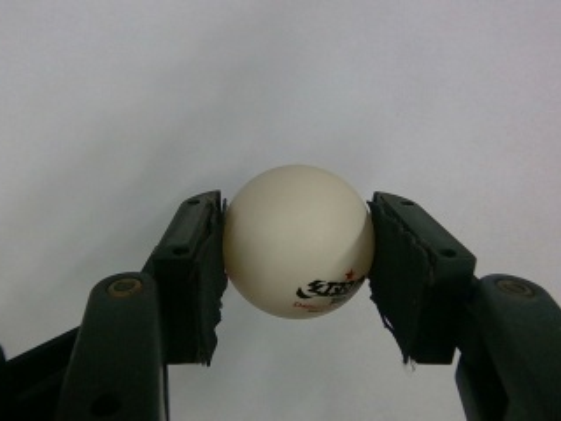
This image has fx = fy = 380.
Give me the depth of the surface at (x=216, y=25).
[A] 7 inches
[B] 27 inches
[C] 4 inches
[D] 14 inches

A

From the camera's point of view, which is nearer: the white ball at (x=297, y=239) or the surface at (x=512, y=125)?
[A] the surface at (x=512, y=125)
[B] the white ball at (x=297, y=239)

B

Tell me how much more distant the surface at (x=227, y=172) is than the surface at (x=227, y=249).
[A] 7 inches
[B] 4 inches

B

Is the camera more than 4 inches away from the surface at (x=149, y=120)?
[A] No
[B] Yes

B

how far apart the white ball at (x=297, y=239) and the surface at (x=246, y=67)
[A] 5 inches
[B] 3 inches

A

